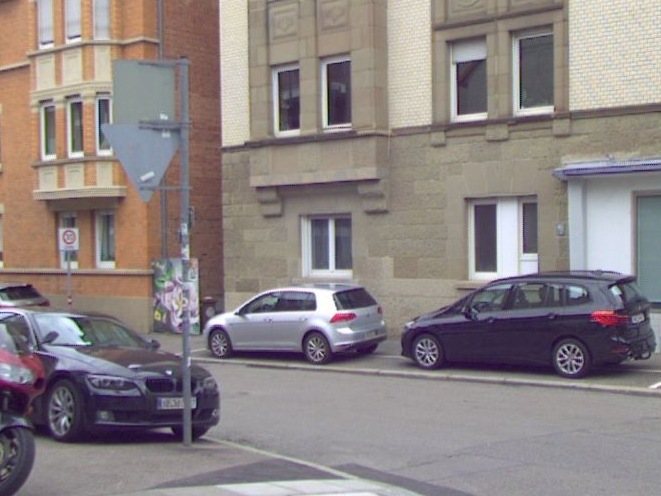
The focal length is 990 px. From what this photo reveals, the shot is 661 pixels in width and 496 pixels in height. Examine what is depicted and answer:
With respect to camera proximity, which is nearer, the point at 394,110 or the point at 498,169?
the point at 498,169

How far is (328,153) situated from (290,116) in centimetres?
241

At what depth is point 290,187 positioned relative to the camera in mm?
23704

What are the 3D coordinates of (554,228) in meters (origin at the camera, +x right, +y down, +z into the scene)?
(4.41, -0.37, 19.67)

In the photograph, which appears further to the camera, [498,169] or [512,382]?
[498,169]

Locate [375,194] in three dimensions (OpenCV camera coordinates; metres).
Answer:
(0.98, -1.15, 22.14)

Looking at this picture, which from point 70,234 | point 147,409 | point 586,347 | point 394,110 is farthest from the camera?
point 70,234

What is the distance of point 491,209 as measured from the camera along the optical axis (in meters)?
20.8

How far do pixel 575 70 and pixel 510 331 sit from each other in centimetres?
551

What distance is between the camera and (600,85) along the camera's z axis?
19.0 metres

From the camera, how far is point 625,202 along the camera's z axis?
61.6ft

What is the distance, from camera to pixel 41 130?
29.2 m

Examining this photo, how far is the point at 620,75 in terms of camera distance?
1877cm

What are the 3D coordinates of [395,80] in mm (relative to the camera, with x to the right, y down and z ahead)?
(1418, -3538, 21959)

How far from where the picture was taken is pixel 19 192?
31.1 meters

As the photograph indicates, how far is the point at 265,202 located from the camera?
24.3 metres

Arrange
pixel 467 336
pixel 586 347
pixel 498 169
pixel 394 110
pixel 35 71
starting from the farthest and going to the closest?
1. pixel 35 71
2. pixel 394 110
3. pixel 498 169
4. pixel 467 336
5. pixel 586 347

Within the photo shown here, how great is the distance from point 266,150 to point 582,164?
26.6 ft

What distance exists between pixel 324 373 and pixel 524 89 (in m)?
9.73

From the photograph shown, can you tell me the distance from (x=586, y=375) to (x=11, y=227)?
2118cm

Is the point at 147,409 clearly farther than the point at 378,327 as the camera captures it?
No

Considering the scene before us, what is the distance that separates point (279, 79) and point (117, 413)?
1524 cm

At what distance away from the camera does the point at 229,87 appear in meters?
25.2
